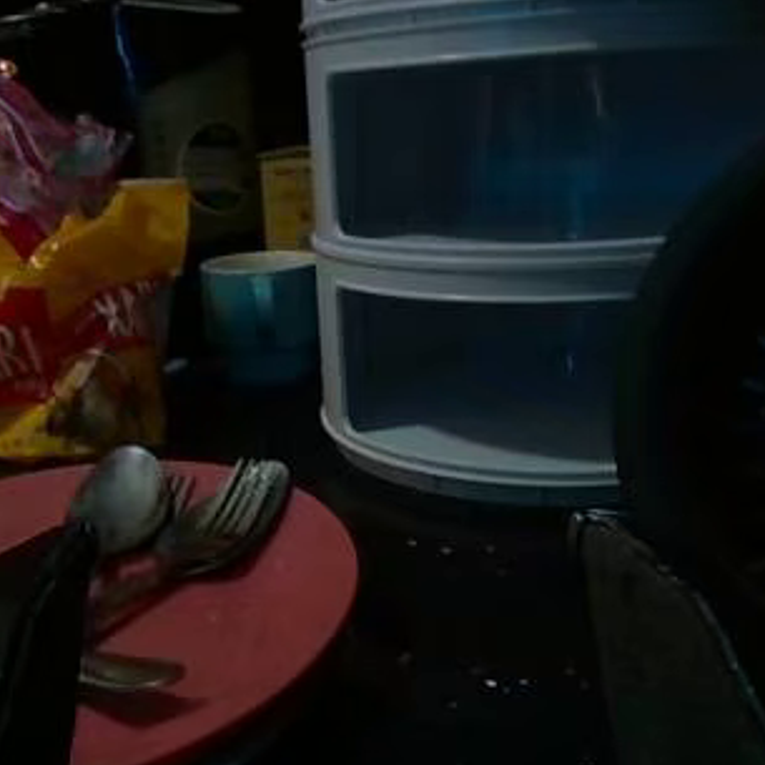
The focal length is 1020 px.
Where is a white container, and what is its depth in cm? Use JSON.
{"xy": [415, 417], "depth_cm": 52.6}
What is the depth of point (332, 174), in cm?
49.2
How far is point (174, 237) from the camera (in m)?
0.61
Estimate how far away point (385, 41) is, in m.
0.45
